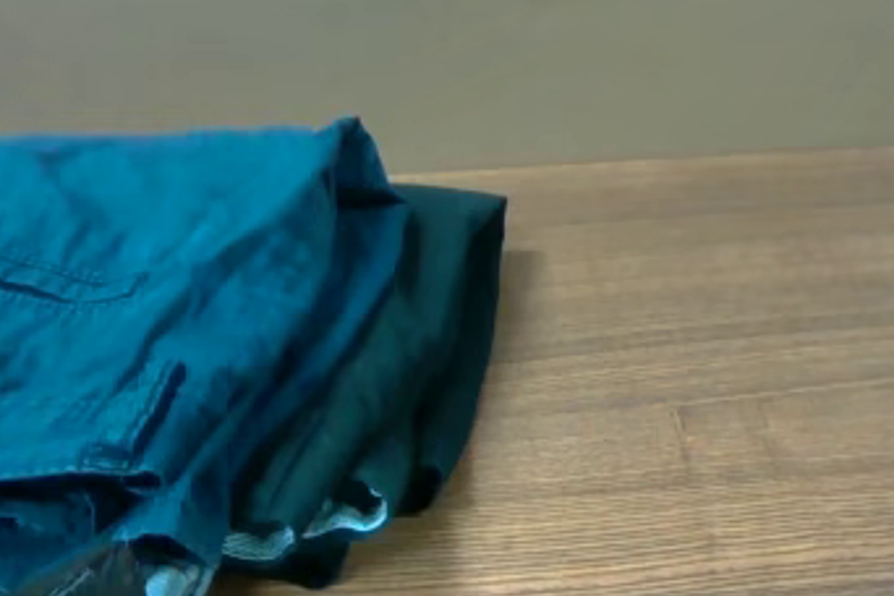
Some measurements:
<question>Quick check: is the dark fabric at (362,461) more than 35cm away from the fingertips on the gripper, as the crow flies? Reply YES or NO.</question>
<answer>NO</answer>
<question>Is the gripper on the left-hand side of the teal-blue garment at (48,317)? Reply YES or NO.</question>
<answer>NO</answer>
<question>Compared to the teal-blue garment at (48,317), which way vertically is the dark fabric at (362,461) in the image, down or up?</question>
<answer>down</answer>
